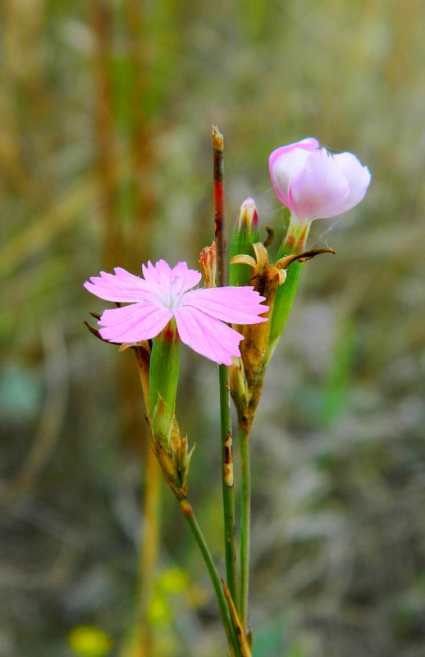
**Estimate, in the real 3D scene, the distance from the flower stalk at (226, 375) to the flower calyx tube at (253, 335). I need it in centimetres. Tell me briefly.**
Roughly 1.4 cm in a straight line.

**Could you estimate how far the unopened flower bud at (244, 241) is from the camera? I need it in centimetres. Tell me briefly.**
Roughly 13.9 cm.

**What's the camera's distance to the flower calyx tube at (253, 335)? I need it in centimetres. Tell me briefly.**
Estimated at 14.2 cm.

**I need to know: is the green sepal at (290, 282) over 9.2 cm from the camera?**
Yes

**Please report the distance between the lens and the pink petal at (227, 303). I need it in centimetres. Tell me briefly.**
Looks like 12.9 cm.

